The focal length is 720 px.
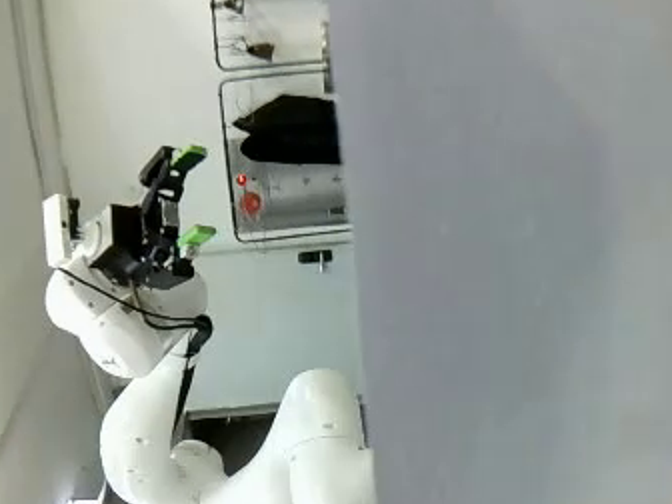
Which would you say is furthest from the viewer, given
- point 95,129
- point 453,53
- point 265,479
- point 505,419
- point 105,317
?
point 95,129

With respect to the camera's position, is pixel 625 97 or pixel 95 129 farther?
pixel 95 129

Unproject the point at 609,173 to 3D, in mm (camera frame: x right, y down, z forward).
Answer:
(56, -18, 143)

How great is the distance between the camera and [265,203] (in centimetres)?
475.2

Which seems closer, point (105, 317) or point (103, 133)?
point (105, 317)

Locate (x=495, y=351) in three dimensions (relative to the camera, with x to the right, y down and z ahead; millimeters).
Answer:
(30, 19, 135)

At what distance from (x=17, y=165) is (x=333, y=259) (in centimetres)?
218.7

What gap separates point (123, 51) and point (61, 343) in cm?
181.1

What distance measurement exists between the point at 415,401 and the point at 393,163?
42mm

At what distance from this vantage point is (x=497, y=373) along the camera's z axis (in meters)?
0.137

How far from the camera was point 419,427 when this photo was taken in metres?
0.125

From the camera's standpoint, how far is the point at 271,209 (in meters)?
4.771

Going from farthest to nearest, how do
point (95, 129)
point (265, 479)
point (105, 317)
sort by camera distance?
1. point (95, 129)
2. point (265, 479)
3. point (105, 317)

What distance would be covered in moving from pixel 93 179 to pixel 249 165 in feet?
3.409

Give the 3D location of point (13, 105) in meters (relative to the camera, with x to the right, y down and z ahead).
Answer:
(-1.840, -0.882, 3.813)

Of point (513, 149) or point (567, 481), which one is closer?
point (513, 149)

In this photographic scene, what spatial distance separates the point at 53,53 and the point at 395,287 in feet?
15.234

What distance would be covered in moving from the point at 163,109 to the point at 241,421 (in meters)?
2.534

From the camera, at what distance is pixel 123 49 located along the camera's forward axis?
4231 mm

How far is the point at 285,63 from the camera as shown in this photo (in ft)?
14.074

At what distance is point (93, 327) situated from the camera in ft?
2.647

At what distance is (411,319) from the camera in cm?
12.0

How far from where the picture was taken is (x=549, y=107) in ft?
0.432
